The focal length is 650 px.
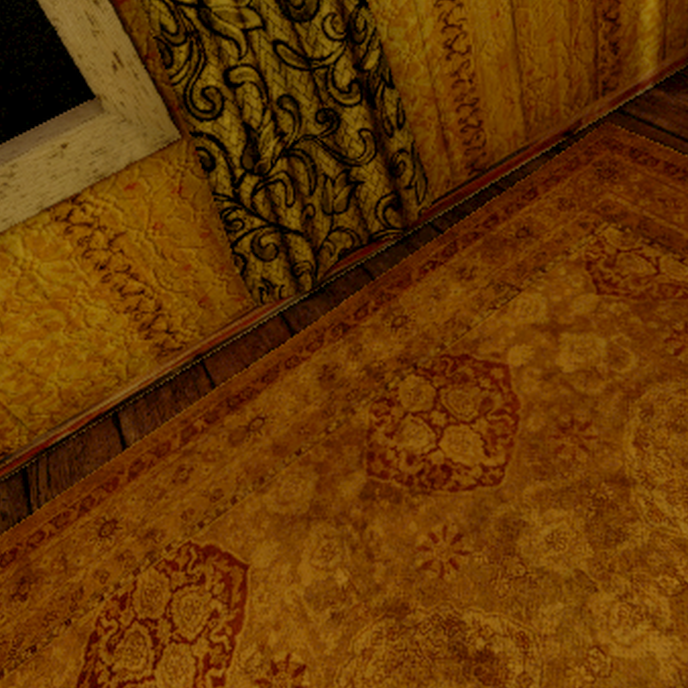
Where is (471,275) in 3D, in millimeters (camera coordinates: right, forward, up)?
(321, 1630, 182)

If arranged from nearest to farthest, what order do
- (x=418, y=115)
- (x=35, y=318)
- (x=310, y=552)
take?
1. (x=310, y=552)
2. (x=35, y=318)
3. (x=418, y=115)

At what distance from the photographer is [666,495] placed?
120 centimetres

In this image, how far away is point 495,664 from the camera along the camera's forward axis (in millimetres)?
1131

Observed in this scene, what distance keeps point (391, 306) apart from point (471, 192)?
1.49 ft

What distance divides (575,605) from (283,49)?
1.11 meters

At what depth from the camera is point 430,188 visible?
5.70ft

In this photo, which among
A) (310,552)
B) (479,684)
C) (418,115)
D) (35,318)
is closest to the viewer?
(479,684)

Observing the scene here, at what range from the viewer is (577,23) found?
5.30ft

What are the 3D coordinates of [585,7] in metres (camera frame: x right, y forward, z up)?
(0.64, 1.59, 0.89)

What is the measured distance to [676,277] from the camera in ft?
4.78

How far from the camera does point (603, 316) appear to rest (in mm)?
1452

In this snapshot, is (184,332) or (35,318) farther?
(184,332)

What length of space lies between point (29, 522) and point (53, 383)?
305 millimetres

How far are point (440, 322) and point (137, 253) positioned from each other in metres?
0.72

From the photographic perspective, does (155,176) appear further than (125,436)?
No

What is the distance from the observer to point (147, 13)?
1.05 m

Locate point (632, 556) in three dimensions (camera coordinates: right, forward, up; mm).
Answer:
(482, 1161, -342)

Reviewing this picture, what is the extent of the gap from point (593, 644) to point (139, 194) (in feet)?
3.82

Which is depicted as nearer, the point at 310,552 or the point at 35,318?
the point at 310,552

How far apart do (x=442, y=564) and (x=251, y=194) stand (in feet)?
2.64

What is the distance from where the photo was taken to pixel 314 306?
1740mm

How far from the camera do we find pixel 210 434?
156cm
